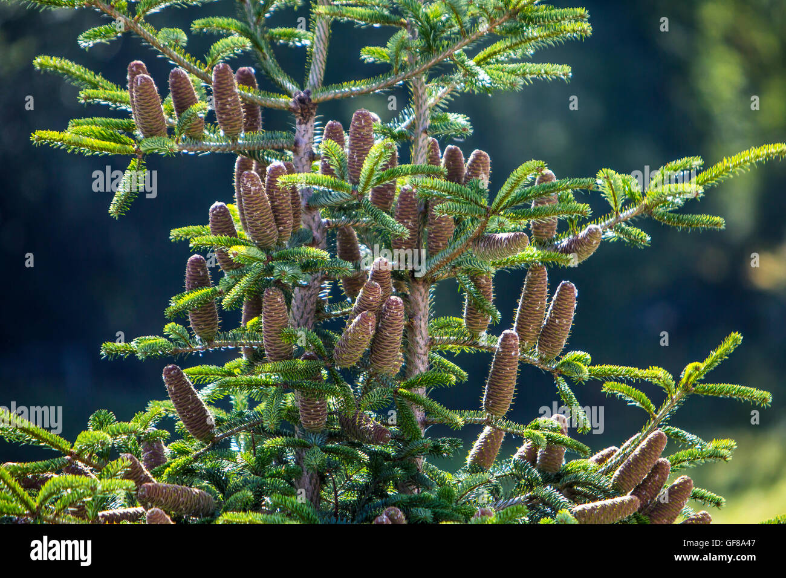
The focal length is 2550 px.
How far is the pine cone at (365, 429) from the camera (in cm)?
341.7
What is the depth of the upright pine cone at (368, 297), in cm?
332.5
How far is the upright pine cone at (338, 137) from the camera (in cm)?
348.1
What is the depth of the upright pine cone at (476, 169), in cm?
350.8
